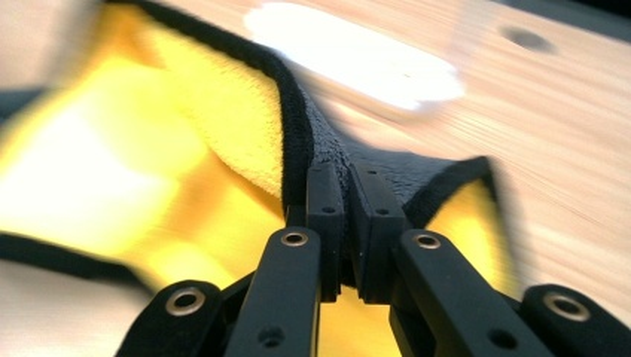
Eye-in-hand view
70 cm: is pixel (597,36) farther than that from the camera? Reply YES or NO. NO
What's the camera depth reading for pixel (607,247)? 18.3 cm
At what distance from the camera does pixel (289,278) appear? 5.9 cm
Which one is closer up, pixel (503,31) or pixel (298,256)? pixel (298,256)
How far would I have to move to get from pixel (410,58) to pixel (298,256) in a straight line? 24.9 cm
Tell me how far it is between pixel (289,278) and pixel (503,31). 41.7 cm
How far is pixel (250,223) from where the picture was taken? 16.4 cm
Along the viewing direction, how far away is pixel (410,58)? 27.0 cm
